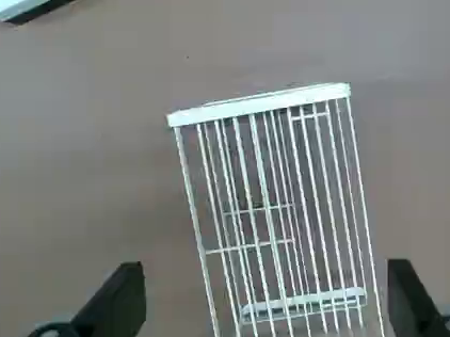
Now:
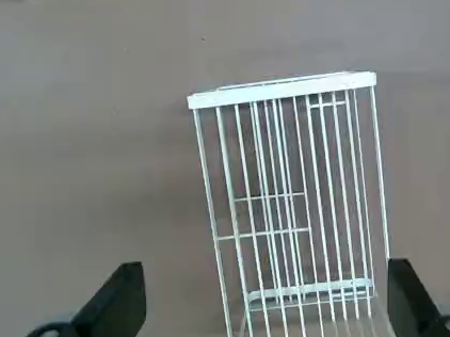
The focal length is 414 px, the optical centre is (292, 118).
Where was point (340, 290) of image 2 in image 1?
[331, 300]
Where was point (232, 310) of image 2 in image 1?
[222, 324]
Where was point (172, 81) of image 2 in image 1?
[157, 100]
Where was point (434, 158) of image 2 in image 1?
[416, 165]
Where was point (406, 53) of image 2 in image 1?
[384, 64]
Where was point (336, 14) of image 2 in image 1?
[313, 29]
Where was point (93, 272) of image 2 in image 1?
[84, 291]
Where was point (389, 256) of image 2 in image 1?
[377, 264]
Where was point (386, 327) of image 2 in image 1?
[378, 336]
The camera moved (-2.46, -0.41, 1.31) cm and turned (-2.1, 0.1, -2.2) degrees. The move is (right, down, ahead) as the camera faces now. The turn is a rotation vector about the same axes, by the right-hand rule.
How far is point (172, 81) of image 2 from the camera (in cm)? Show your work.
In image 1: (157, 100)
Lens distortion: small
Corrected for the turn = (157, 100) rotated by (2.1, -0.1, 2.2) degrees = (157, 80)
Shift in x = 157 − 172 = -15 px
Pixels from centre = 157 − 292 = -135 px
Depth = (focal length × move right − pixels from centre × move ahead) / shift = (414 × (-2.46) − (-135) × 1.31) / (-15) = (-1018.44 − (-176.85)) / (-15) = -841.59 / (-15) = 56.1 cm
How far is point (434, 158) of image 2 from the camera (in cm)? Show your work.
In image 1: (416, 165)
Lens distortion: small
Corrected for the turn = (416, 165) rotated by (2.1, -0.1, 2.2) degrees = (413, 154)
Shift in x = 413 − 434 = -21 px
Pixels from centre = 413 − 292 = 121 px
Depth = (focal length × move right − pixels from centre × move ahead) / shift = (414 × (-2.46) − 121 × 1.31) / (-21) = (-1018.44 − 158.51) / (-21) = -1176.95 / (-21) = 56.0 cm
